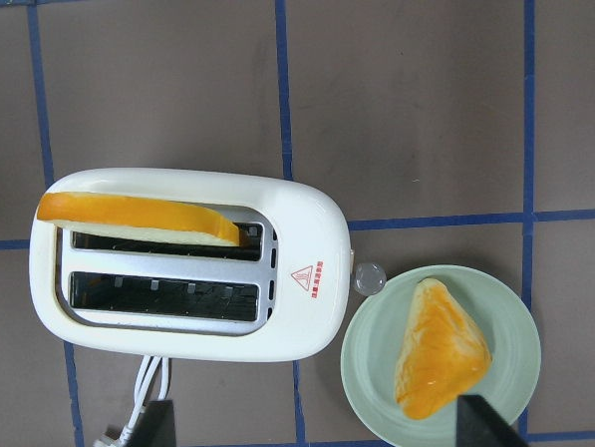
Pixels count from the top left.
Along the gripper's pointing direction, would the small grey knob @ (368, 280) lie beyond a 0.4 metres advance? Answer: no
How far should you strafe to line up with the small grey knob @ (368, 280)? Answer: 5.0 centimetres to the right.
